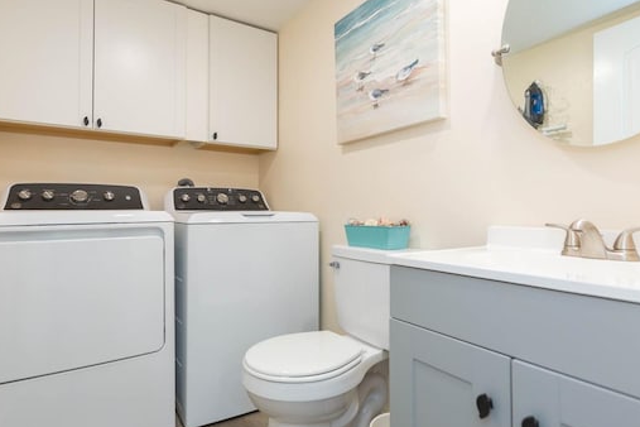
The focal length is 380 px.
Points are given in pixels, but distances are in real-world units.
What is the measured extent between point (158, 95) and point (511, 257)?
200 centimetres

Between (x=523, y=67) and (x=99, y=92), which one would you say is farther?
(x=99, y=92)

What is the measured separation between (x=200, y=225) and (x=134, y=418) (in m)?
0.89

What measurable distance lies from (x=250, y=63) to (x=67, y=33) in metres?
1.03

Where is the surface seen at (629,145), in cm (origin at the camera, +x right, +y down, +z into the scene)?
(83, -18, 104)

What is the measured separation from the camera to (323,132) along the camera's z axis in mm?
2164

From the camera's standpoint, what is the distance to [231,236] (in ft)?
6.15

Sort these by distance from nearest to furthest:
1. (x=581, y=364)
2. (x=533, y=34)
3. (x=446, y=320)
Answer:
(x=581, y=364), (x=446, y=320), (x=533, y=34)

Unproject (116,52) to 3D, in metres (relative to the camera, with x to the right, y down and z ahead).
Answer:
(-1.12, -0.89, 2.04)

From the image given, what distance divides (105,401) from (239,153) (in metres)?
1.75

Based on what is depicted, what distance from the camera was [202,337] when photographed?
1798 millimetres

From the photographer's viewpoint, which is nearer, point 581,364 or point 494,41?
point 581,364

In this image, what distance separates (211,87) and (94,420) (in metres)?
1.85

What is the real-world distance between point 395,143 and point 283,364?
1044 mm

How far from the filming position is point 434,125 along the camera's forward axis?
60.9 inches

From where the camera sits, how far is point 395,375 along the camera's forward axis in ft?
3.55

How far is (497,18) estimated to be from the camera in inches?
52.0

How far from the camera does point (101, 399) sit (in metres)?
1.59

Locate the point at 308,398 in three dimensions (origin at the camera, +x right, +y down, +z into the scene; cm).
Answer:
(-4, 62, 128)

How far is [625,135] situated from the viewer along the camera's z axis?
1.04 metres

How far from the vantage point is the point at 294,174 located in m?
2.44

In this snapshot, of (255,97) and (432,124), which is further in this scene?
(255,97)

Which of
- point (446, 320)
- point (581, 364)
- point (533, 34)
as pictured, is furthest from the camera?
point (533, 34)
